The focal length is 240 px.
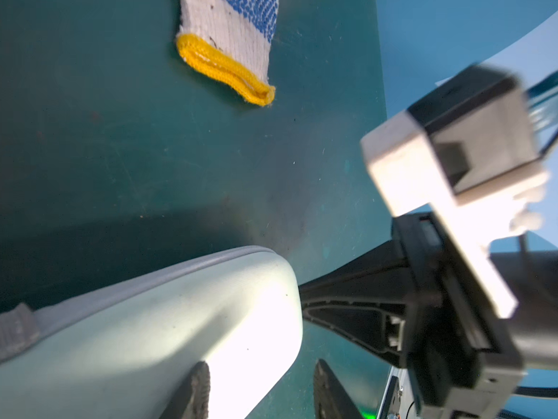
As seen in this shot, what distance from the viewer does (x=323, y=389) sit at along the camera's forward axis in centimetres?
7.8

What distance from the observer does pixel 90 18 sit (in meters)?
0.09

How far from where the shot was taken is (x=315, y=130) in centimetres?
23.7

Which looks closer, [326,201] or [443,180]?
[443,180]

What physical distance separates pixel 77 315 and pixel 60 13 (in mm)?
101

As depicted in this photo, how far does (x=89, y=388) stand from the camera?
6.9 cm

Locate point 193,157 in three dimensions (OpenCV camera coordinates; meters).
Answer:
(-0.047, -0.026, 0.128)

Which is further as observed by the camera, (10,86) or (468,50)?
(468,50)

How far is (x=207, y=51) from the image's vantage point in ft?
0.42

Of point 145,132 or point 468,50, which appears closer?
point 145,132

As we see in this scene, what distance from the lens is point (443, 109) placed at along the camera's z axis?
85mm

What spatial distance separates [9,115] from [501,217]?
0.578ft

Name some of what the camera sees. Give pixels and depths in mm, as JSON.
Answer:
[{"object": "shell", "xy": [144, 331], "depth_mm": 82}, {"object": "white-and-blue dotted glove", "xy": [230, 45], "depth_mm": 141}]

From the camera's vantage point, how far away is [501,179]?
0.280 ft

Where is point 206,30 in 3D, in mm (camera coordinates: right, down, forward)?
(-39, -87, 129)

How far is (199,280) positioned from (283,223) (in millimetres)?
100

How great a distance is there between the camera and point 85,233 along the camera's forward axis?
0.09 meters

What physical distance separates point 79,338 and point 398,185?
11.8 cm
